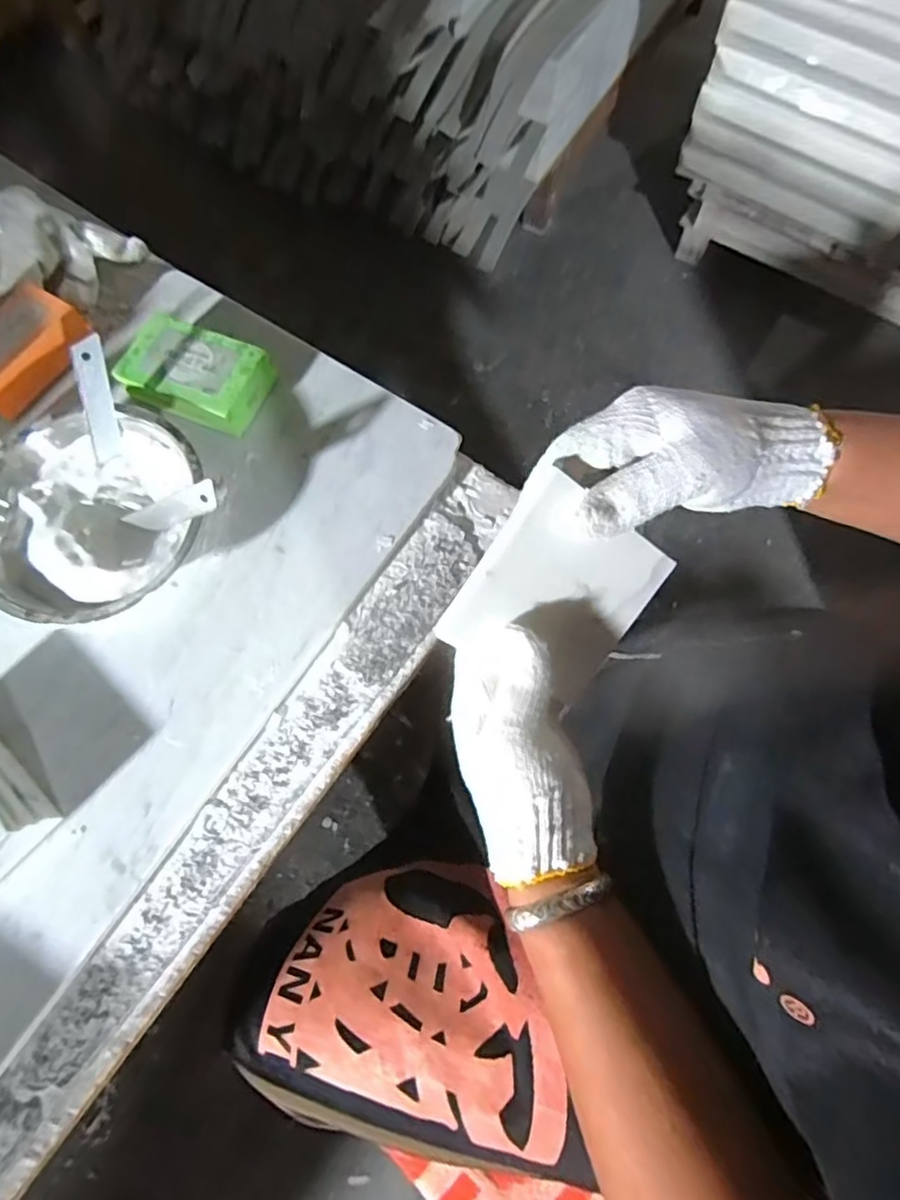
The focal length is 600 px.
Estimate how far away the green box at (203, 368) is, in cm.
43.5
